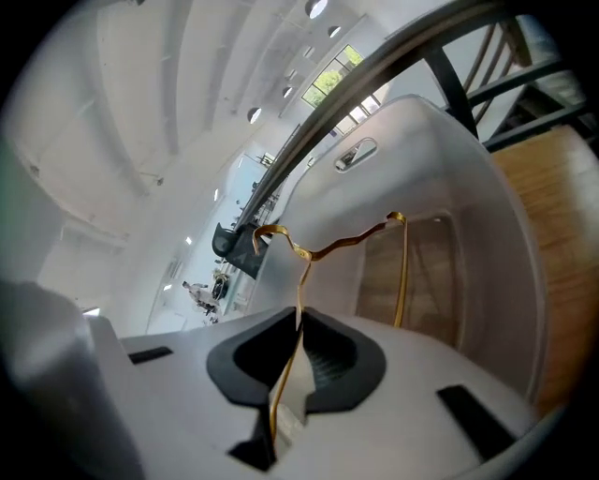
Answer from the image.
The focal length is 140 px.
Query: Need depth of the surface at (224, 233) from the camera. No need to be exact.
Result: 0.9 m
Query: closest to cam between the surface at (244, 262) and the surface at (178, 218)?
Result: the surface at (244, 262)
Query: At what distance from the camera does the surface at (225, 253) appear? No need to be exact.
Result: 1.0 m
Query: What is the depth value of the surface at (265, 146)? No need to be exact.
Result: 4.8 m
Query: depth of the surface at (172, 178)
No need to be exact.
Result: 2.9 m
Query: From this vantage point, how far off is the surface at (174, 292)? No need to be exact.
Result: 4.8 m
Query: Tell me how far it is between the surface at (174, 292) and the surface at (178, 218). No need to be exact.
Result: 4.1 m
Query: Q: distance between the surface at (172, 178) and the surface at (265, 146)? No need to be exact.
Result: 3.4 m
